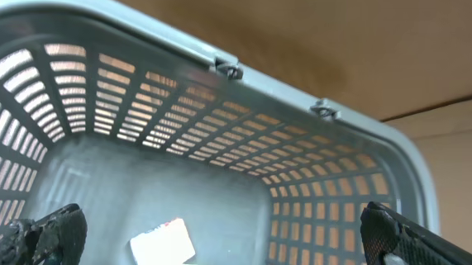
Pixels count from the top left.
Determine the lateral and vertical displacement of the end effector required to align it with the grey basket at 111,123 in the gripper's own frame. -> 0.139 m to the left / 0.072 m down
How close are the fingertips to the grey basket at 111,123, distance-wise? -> 0.273 m
